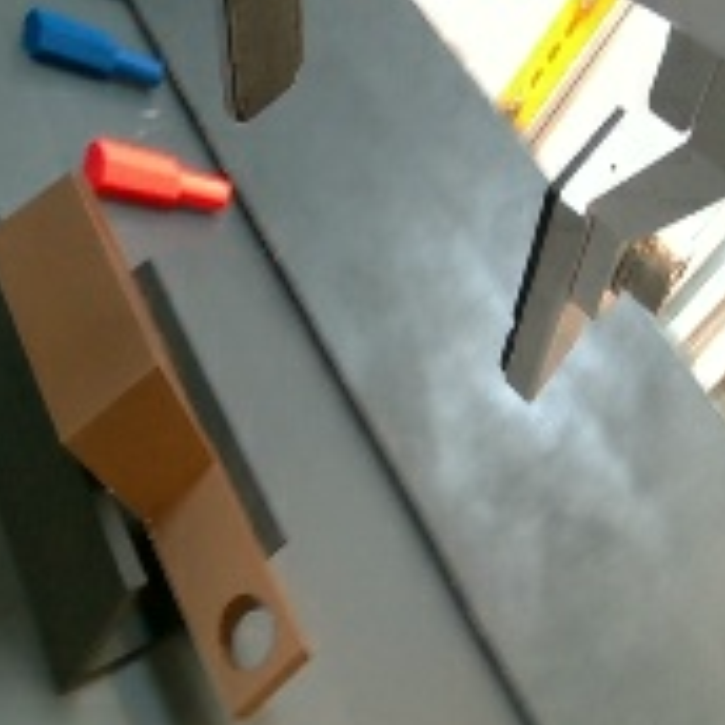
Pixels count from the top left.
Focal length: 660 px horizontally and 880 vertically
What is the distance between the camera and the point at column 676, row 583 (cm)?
40 centimetres
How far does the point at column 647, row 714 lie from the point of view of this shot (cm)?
37 centimetres
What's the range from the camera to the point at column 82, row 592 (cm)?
20 centimetres
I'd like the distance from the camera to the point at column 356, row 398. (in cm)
43 centimetres
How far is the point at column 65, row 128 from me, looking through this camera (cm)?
38 centimetres
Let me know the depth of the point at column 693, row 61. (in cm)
9 centimetres
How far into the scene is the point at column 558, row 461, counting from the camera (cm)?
42 centimetres
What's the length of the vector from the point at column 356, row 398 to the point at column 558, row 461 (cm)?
13 centimetres
